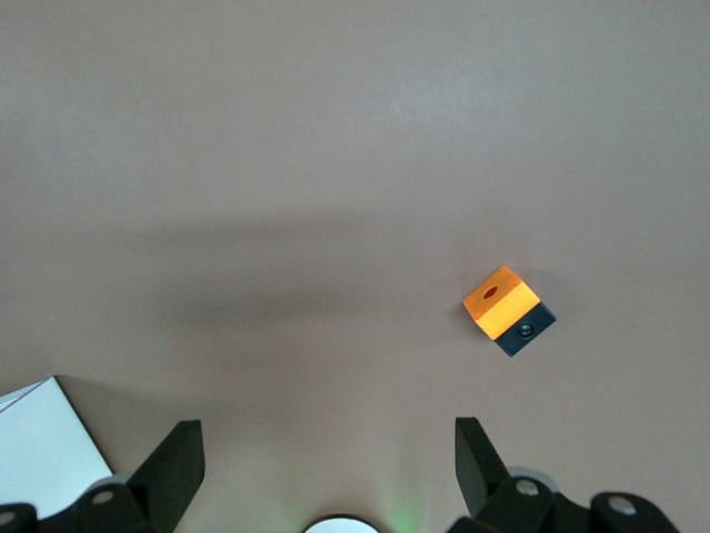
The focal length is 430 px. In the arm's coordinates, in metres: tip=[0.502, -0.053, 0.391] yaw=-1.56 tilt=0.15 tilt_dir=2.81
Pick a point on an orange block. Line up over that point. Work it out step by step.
Orange block: pixel (501, 299)
Going straight down, the gripper lands at: (361, 236)
Gap right in the image ≈ 0.161 m
Gap up in the image ≈ -0.059 m
Image right, in the arm's axes = (cos(yaw), sin(yaw)) = (cos(-1.56), sin(-1.56)) = (0.011, -1.000)
Image up, in the arm's axes = (-sin(yaw), cos(yaw)) = (1.000, 0.011)
Move = gap right × image right + gap up × image up = 0.161 × (0.011, -1.000) + (-0.059) × (1.000, 0.011) = (-0.057, -0.162) m
Goal = tip + move = (0.502, -0.053) + (-0.057, -0.162) = (0.445, -0.215) m
Distance to move = √((-0.057)² + (-0.162)²) = 0.172 m
Lined up before moving (within 0.02 m)? 0.172 ≥ 0.02, so no
